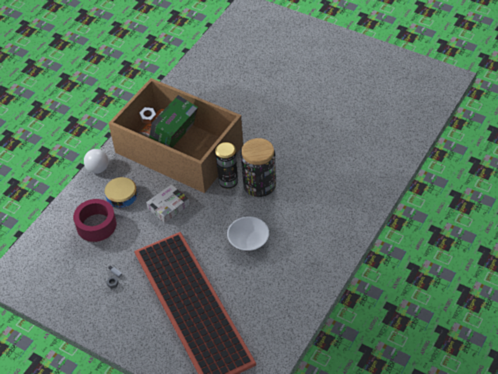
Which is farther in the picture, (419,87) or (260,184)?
(419,87)

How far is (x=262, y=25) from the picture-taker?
2.969 metres

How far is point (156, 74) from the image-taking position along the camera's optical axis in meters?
3.864

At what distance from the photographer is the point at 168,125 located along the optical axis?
2517mm

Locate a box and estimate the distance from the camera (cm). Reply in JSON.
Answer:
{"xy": [168, 203], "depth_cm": 249.3}

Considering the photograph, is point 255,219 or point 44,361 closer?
point 255,219

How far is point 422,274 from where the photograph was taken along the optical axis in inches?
125.39

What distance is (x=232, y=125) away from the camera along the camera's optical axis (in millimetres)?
2534

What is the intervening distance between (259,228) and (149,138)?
1.259ft

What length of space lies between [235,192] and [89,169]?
1.327ft

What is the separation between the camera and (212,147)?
2.486 metres

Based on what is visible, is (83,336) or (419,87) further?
(419,87)

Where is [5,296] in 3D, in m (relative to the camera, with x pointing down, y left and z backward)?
(0.273, 0.608, -2.360)

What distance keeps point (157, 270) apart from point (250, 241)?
0.252 metres

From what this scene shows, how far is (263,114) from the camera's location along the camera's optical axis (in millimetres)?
2721

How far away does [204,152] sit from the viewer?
263.5 cm

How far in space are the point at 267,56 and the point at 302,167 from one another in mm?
459

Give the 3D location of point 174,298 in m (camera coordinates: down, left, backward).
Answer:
(0.271, 0.182, -2.315)
